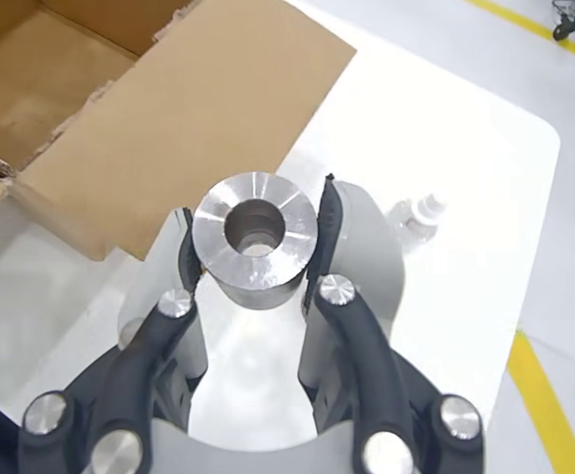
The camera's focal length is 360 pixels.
Taking depth into account, the metal cylinder located at (254, 245) and the spot at (261, 116) are fourteen centimetres apart.
Taking depth into account, the spot at (570, 138) and the spot at (522, 20) are sixty-seven centimetres apart.
Taking depth into account, the spot at (492, 267) and the spot at (73, 32) are fifty-seven centimetres apart.
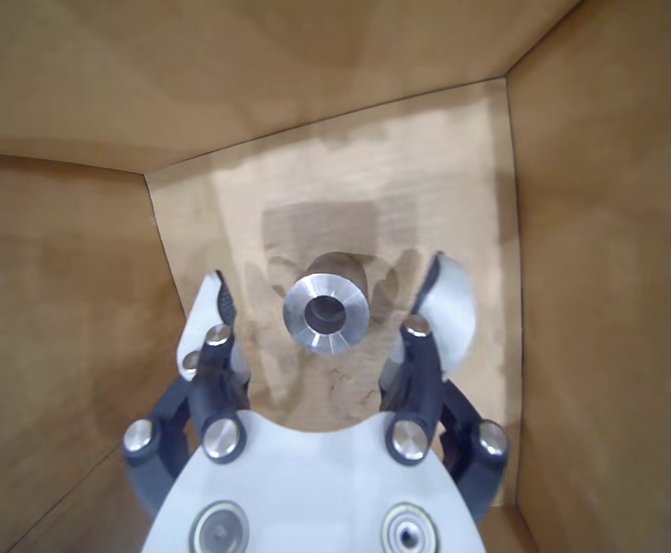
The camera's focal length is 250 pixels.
Taking depth into account, the short silver metal cylinder located at (324, 312) and the spot at (440, 390) are six centimetres apart.
Taking depth into account, the spot at (298, 142) and the spot at (519, 458) are twenty-six centimetres apart.
Taking depth into account, the spot at (136, 195) and the spot at (343, 174) are thirteen centimetres apart.
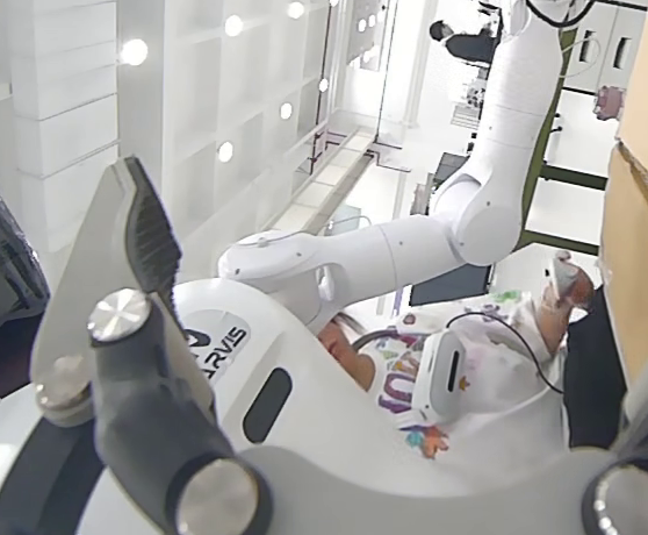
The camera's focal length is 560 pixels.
Taking depth into account, the spot at (151, 2) and the spot at (170, 41) are thirty-nine centimetres apart.
Taking depth into account, the spot at (26, 150) and the spot at (549, 77) are four hundred ninety-four centimetres apart.
Taking depth into account, the spot at (37, 272) and the spot at (202, 6) are five hundred sixty-six centimetres apart.
